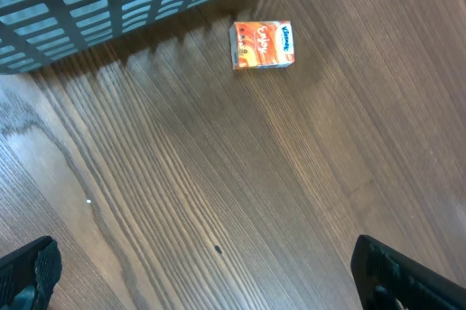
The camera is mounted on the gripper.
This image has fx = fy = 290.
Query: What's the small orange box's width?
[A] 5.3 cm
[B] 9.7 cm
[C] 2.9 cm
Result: A
